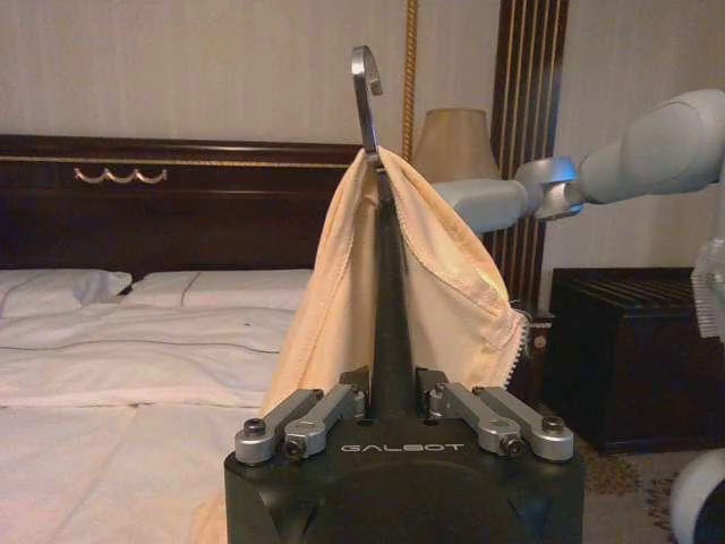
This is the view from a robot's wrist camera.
Check whether the distance from the camera to the spot at <184, 282> exceeds 2.7 metres. no
Is the spot at <690, 212> or is the spot at <232, 215> the farther one from the camera? Reply in plain English. Of the spot at <690, 212> and the spot at <232, 215>, the more remote from the camera is the spot at <690, 212>.
How far is the spot at <232, 215> away from the spot at <421, 17>? Measure in metres. Reply in plain English. Measured in 3D, the distance from the spot at <232, 215> to the spot at <421, 17> is 1.14 metres.
Looking at this photo, is the spot at <30, 326> or the spot at <535, 316> farther from where the picture was taken? Reply in plain English. In this photo, of the spot at <30, 326> and the spot at <535, 316>, the more distant one is the spot at <535, 316>.
Camera distance of the spot at <133, 397>? Measure in metres. Reply in plain English. In camera coordinates, the spot at <133, 397> has a depth of 0.86 metres.
The spot at <421, 17> is how far from the camera? Measure in metres. Reply in plain English. In this image, the depth of the spot at <421, 17> is roughly 1.85 metres.
